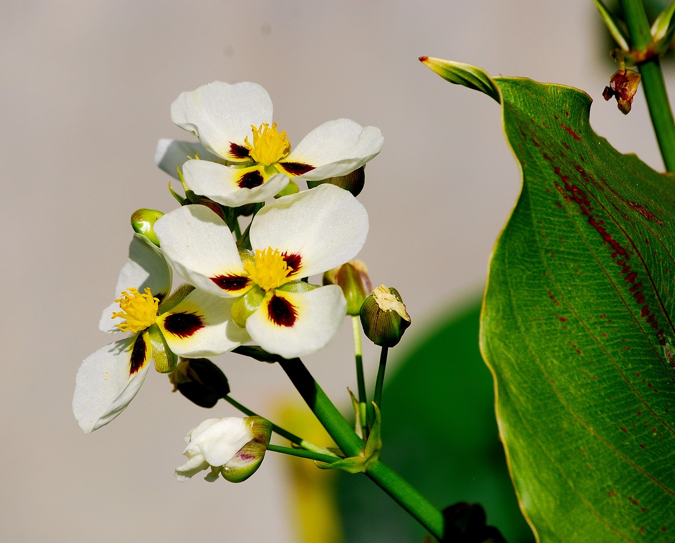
(1) What distance is the white flower at x=256, y=146 from the camera at? Report lengths in millimeters. A rough figure will do. Digits only.
Solution: 227
(2) What's the depth to the thick green stalk at x=358, y=446? Report lengths in millimeters. A rough figure will do. Digits only.
Solution: 211
(3) Can you tell how far the white petal at x=313, y=229 is from the camera? Report lengths in millimeters. A rough figure will do. Digits only.
Solution: 211
(4) How far is the flower bud at x=225, y=448 from me, looking through this camera? Report lengths in millimeters. A rough figure will do. Digits only.
Solution: 205
(5) Does the point at x=266, y=148 appear deeper in the image than the point at x=531, y=399?
Solution: yes
(6) Estimate depth: the point at x=291, y=340. Report lengths in millimeters. A rough figure will do. Digits only.
Solution: 195
(7) Compute the depth of the point at x=578, y=311 in camera coordinates. Report lengths in millimeters. A rough figure will do. Digits only.
Solution: 189
